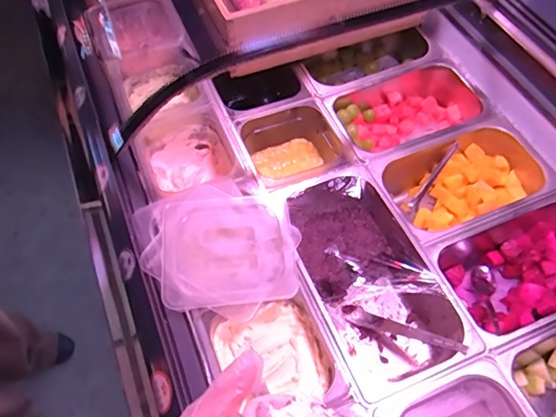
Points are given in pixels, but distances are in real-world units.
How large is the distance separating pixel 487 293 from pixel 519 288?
4.6cm

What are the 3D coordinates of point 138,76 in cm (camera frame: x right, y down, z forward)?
(-27.6, -26.2, 93.9)

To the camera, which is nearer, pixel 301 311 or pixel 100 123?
pixel 301 311

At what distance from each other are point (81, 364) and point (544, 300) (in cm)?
131.4

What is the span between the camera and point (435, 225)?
0.76m

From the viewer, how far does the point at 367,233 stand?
0.75 metres

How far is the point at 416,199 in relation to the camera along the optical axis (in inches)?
32.23

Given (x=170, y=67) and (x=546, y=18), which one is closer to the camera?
(x=546, y=18)

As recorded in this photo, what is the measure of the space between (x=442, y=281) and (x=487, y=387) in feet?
0.47

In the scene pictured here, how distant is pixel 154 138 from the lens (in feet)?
2.74

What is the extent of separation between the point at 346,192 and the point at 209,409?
464mm

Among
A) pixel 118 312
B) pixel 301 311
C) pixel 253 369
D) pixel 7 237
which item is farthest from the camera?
pixel 7 237

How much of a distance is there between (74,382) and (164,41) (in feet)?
3.58

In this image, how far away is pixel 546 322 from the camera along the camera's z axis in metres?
0.62

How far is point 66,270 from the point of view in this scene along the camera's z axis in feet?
5.50

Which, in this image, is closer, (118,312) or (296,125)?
(118,312)

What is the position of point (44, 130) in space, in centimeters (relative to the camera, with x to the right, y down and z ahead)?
(-99.2, -33.3, 202.0)

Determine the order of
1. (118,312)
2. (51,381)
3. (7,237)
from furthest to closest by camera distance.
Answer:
(7,237)
(51,381)
(118,312)

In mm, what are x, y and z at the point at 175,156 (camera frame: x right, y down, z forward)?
(-189, -95, 875)

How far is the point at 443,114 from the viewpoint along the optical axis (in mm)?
908

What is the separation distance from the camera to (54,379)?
143.5 centimetres

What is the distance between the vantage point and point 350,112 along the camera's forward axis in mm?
873

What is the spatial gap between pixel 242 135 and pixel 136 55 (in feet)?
0.94
